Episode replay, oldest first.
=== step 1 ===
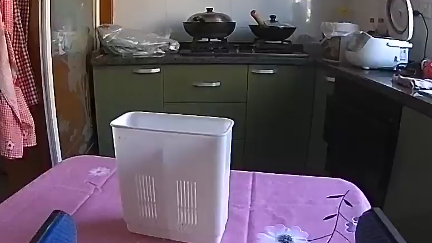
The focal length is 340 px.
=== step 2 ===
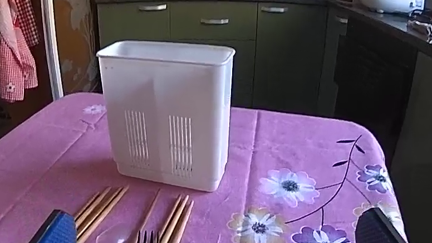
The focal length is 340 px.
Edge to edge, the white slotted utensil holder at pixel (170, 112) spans 5 in.
